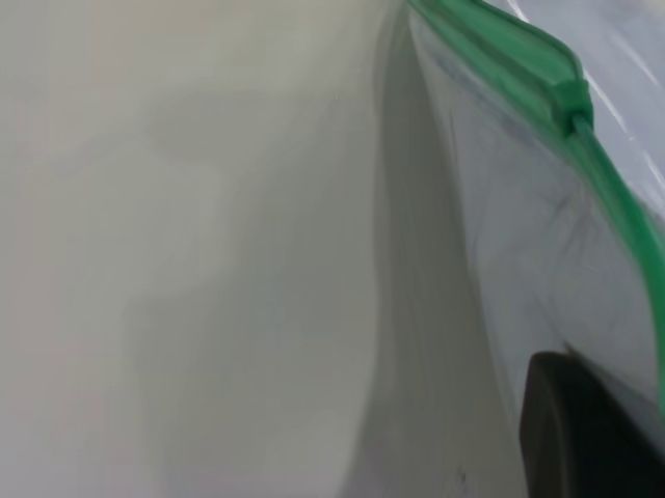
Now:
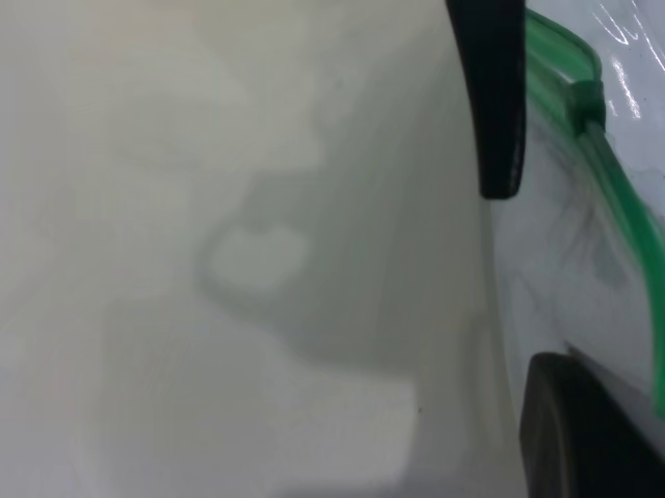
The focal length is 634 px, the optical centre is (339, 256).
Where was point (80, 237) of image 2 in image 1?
[217, 20]
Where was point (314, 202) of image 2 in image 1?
[423, 56]
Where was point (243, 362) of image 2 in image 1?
[328, 157]
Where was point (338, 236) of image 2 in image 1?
[436, 88]
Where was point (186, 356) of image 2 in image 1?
[281, 137]
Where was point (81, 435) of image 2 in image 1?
[177, 167]
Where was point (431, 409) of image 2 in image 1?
[477, 241]
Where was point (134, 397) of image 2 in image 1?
[229, 154]
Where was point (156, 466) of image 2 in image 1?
[233, 209]
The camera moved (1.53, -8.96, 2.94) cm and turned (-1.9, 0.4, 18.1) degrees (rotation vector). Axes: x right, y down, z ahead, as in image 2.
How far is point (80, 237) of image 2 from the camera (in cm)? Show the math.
Same point in image 1: (217, 20)
Lens distortion: small
Without the rotation = (217, 20) rotated by (1.9, -0.4, -18.1) degrees = (139, 47)
Disparity in y = 47 - 237 = -190 px
Pixels from centre = 47 - 256 = -209 px
Depth = (focal length * move down - pixels from centre * move ahead) / disparity = (634 * (-8.96) - (-209) * 2.94) / (-190) = (-5680.64 - (-614.46)) / (-190) = -5066.18 / (-190) = 26.7 cm
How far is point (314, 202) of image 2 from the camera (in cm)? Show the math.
Same point in image 1: (423, 56)
Lens distortion: small
Without the rotation = (423, 56) rotated by (1.9, -0.4, -18.1) degrees = (349, 17)
Disparity in y = 17 - 202 = -185 px
Pixels from centre = 17 - 256 = -239 px
Depth = (focal length * move down - pixels from centre * move ahead) / disparity = (634 * (-8.96) - (-239) * 2.94) / (-185) = (-5680.64 - (-702.66)) / (-185) = -4977.98 / (-185) = 26.9 cm
